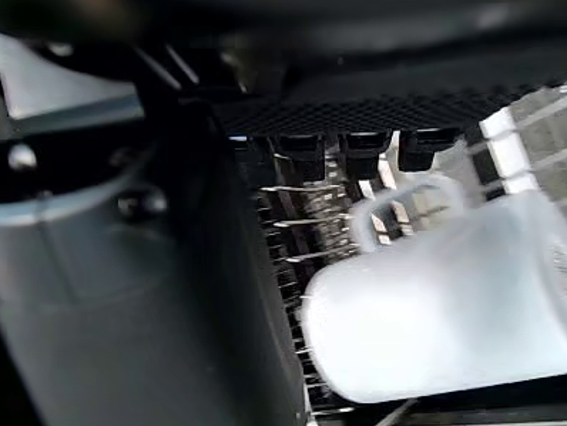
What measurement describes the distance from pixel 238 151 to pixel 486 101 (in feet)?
0.227

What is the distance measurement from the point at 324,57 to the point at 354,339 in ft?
0.526

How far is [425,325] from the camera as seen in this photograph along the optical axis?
16.9 cm

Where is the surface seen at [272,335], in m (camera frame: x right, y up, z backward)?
(-0.002, -0.019, -0.066)

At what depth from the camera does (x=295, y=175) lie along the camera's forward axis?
0.269 meters

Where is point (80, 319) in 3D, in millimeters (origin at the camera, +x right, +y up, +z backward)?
(-22, -12, -49)

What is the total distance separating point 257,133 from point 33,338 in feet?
0.187

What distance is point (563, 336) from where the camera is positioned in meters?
0.137

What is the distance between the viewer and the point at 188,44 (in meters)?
0.053

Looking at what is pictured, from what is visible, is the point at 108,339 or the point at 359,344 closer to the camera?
the point at 108,339

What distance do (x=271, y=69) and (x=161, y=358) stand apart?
1.51 inches

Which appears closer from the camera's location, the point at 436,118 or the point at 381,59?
the point at 381,59

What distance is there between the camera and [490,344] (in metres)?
0.153

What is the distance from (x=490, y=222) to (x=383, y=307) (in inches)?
2.25

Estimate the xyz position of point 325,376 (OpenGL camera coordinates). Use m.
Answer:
(0.021, -0.082, -0.207)

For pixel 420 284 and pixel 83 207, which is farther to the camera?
pixel 420 284

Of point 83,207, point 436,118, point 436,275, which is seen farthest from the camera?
point 436,275

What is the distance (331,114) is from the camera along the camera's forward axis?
0.265 feet

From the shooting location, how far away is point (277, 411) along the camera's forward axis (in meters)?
0.063

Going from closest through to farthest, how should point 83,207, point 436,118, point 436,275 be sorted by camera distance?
point 83,207 → point 436,118 → point 436,275

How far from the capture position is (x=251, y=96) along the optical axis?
6.9cm

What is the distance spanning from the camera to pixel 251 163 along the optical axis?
0.132 meters

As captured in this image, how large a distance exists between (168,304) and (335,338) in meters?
0.160
